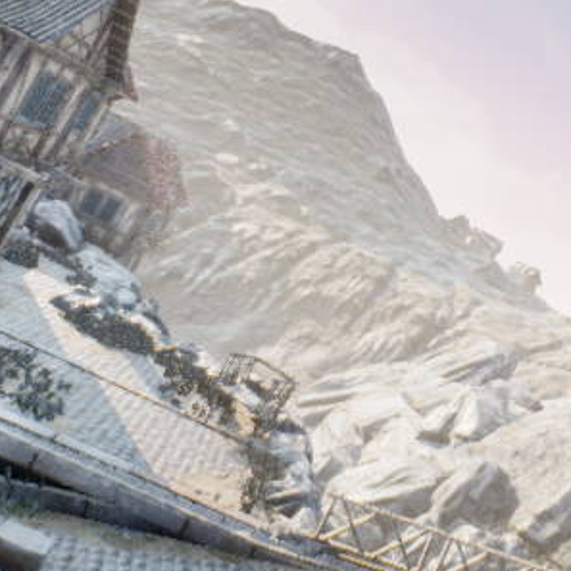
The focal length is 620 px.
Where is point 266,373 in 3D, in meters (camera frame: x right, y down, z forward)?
(-1.05, 6.72, 52.67)

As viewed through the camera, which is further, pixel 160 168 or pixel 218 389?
pixel 160 168

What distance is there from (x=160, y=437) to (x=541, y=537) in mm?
22894

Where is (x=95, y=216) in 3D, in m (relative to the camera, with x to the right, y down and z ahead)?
(-9.00, -3.67, 32.05)

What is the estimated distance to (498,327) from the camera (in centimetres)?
6867

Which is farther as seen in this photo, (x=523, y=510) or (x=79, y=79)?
(x=523, y=510)

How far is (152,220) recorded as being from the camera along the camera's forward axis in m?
33.6

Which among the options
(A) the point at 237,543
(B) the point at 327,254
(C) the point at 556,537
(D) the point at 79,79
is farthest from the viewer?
(B) the point at 327,254

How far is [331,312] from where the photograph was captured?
204 ft

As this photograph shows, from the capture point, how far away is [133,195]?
104 ft

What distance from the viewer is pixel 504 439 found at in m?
37.4

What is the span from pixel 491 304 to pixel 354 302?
2369 centimetres

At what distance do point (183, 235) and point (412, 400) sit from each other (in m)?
29.3

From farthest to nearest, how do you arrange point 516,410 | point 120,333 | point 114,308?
1. point 516,410
2. point 114,308
3. point 120,333

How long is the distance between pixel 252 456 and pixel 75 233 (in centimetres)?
1597

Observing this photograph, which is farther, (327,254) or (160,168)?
(327,254)

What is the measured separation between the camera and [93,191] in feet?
105

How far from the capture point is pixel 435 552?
32490mm

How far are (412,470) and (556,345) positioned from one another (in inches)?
1591

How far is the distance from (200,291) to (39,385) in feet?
140

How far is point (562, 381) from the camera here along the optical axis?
56478 millimetres

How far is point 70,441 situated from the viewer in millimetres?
14003

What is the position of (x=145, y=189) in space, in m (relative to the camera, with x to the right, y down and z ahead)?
(-6.66, -4.98, 31.66)
